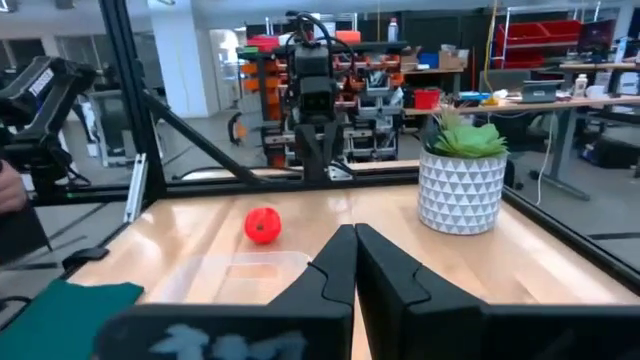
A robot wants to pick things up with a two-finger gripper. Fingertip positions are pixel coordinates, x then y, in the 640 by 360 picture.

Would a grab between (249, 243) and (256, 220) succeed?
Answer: Yes

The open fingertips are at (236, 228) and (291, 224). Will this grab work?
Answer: Yes

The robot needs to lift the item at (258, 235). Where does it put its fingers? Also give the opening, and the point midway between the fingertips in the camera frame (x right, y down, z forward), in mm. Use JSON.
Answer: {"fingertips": [[237, 231], [288, 226]], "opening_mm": 82, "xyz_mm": [-93, 77, 519]}

